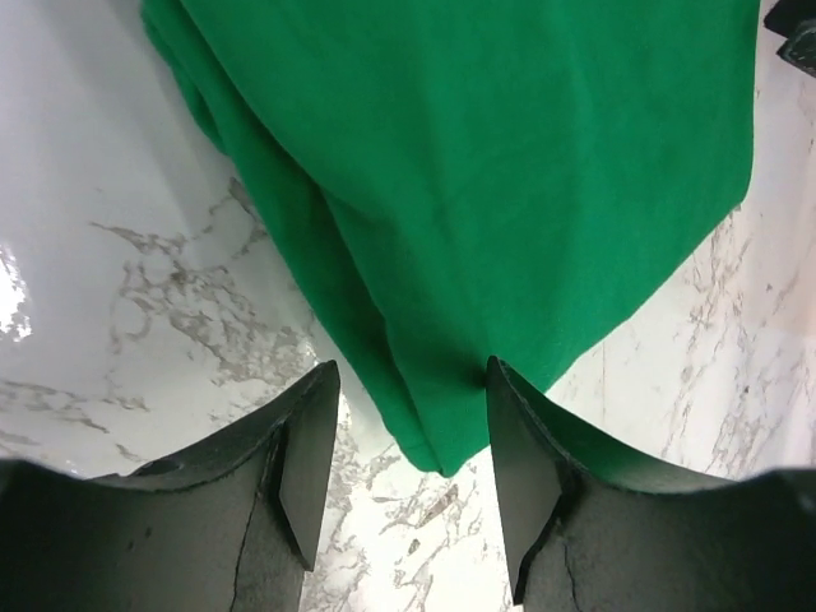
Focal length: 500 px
Question: In this picture, the green cloth at (477, 177) is left of the gripper or right?
Answer: Right

Question: Going 2.5 inches along the direction the fingers point: short of the green cloth at (477, 177) still? Return a boolean.
Answer: False

